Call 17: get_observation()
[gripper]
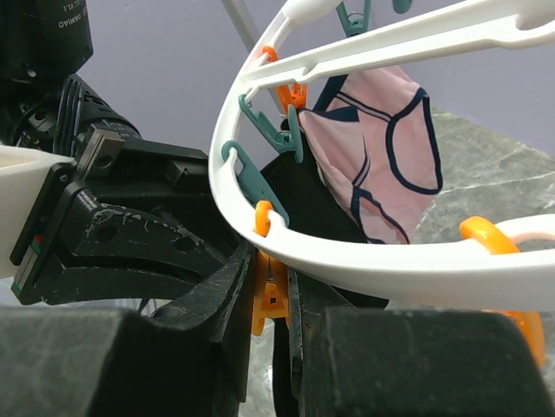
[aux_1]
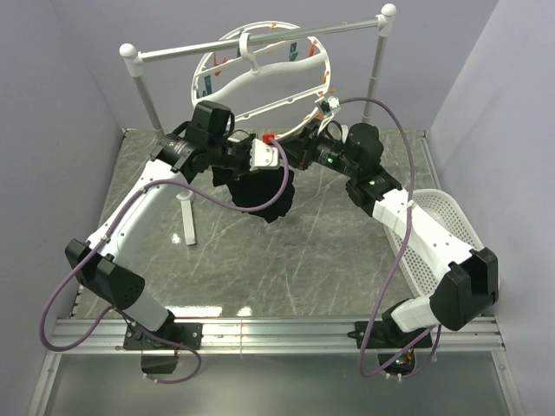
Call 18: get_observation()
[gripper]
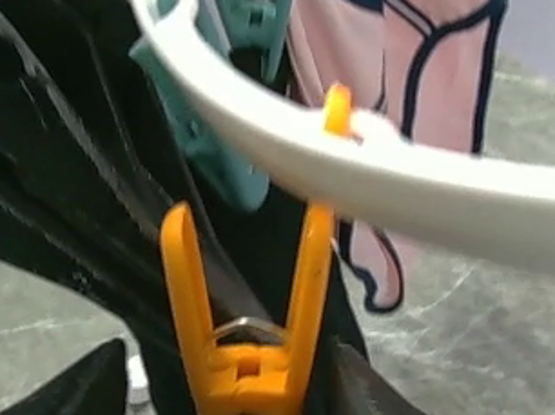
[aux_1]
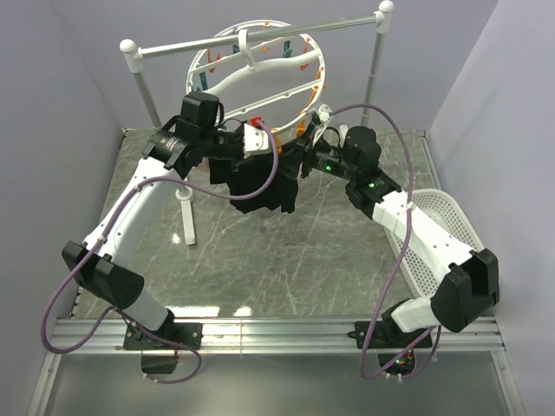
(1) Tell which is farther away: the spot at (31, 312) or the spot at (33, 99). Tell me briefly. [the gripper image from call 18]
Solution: The spot at (31, 312).
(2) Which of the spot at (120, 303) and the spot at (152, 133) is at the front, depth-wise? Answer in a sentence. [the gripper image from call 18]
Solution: I'd say the spot at (120, 303).
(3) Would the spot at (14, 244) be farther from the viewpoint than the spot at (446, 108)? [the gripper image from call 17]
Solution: nope
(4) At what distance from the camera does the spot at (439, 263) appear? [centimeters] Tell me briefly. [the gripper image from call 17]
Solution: Roughly 8.2 cm.
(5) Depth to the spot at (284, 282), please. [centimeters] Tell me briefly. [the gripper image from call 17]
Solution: Roughly 12.9 cm from the viewpoint.
